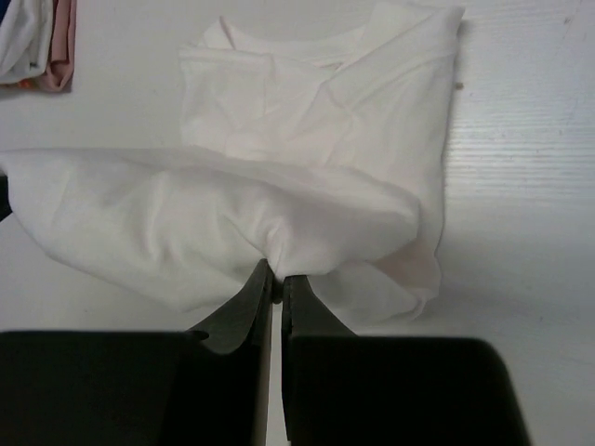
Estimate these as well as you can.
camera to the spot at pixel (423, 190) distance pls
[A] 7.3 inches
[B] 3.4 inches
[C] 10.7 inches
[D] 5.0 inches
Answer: C
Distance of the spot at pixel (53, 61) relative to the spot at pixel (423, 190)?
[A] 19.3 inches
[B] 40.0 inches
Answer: A
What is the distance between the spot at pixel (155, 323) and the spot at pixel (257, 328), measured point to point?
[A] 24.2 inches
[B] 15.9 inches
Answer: B
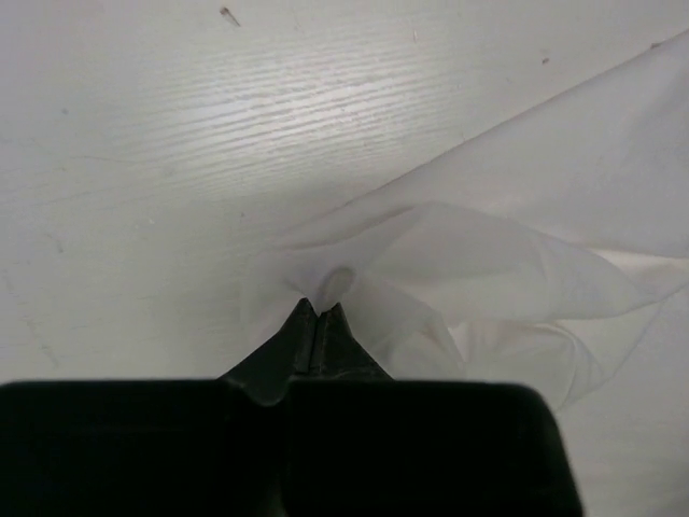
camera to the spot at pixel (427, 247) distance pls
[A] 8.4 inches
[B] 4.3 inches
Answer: A
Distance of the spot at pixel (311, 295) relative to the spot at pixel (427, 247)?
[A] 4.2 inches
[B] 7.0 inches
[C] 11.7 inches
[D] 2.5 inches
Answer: D
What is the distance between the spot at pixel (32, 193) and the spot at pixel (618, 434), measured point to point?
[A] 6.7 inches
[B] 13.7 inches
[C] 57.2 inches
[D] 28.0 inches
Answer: B
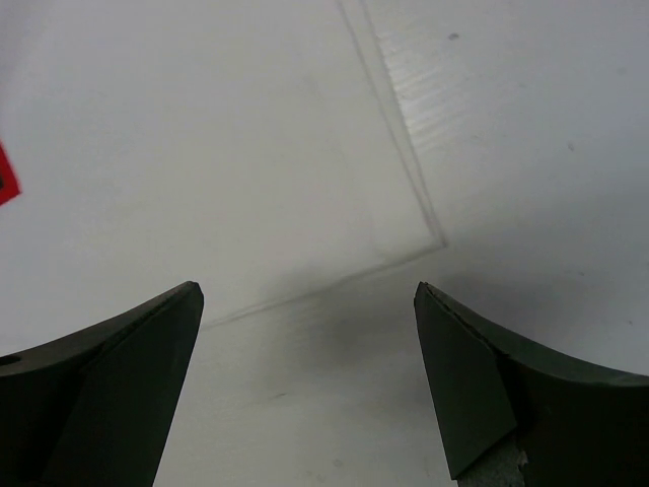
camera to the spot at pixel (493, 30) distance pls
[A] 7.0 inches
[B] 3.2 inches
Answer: A
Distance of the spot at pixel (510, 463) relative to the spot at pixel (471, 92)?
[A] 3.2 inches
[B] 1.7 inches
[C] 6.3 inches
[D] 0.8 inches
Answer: C
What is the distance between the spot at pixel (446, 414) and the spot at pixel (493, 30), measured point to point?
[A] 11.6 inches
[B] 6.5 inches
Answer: B
